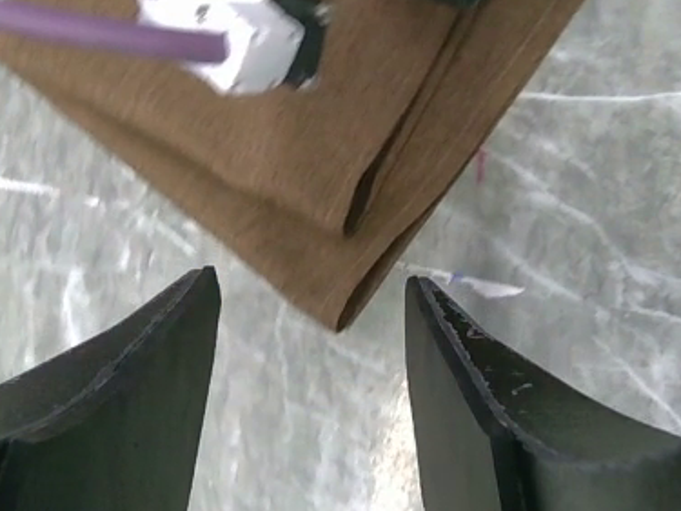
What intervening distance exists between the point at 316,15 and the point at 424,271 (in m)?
0.14

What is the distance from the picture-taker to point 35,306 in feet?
1.14

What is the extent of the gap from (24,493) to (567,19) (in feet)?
0.92

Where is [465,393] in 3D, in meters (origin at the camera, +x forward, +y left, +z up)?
(0.087, -0.015, -0.016)

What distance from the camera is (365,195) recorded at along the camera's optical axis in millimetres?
297

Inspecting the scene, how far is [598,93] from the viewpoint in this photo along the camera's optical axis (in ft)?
0.92

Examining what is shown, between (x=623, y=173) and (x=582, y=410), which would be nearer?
(x=582, y=410)

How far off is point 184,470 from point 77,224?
0.819 ft

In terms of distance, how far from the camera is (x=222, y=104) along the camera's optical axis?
1.070 ft

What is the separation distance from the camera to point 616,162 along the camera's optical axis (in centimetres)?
27.5

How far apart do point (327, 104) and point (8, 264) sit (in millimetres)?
182

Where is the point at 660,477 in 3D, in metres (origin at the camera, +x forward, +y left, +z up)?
(0.040, -0.018, -0.012)

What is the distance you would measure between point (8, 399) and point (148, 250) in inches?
10.05

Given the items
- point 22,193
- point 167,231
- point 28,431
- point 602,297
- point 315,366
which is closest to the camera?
point 28,431

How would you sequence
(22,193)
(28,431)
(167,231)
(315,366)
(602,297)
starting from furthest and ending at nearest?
1. (22,193)
2. (167,231)
3. (315,366)
4. (602,297)
5. (28,431)

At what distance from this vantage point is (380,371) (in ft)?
0.96

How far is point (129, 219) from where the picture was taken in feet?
1.11

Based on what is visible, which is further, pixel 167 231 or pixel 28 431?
pixel 167 231

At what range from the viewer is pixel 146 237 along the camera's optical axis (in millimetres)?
333

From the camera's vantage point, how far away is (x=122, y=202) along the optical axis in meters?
0.34

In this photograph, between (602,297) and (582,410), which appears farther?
(602,297)

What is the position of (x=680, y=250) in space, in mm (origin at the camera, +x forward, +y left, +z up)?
(265, -127, 2)
